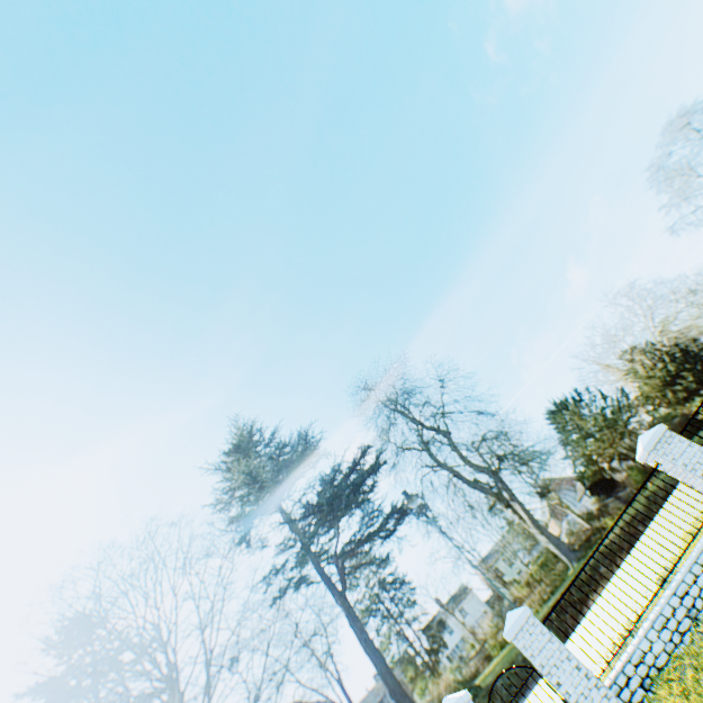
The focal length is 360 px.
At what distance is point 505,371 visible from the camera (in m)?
62.3

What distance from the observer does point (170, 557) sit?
2311 inches

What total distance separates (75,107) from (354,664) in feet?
305

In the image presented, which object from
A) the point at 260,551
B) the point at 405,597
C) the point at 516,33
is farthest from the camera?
the point at 260,551

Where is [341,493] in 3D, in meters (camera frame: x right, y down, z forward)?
(-1.82, 25.82, 65.20)

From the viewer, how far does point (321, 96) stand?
192 ft

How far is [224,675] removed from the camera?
5254 cm

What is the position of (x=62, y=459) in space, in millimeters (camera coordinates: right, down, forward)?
(-46335, 17365, 57224)

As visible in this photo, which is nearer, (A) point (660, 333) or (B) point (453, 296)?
(A) point (660, 333)

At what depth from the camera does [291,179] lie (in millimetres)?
63877

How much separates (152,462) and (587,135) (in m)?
85.6

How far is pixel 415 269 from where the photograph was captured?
6647 centimetres

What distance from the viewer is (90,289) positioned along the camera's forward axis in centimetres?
6039

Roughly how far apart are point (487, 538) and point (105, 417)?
66.6 meters

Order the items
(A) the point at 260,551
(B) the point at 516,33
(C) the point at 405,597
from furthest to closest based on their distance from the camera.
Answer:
1. (A) the point at 260,551
2. (C) the point at 405,597
3. (B) the point at 516,33

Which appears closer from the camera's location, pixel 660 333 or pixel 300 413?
pixel 660 333

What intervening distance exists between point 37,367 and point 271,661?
58.6m

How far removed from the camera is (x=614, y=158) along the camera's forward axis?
5089cm

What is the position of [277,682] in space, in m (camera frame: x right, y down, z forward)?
(-10.96, 48.94, 52.71)

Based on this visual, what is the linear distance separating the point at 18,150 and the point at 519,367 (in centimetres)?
8366

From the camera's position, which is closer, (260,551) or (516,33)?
(516,33)

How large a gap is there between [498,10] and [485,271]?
116ft

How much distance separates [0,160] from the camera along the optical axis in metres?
51.5
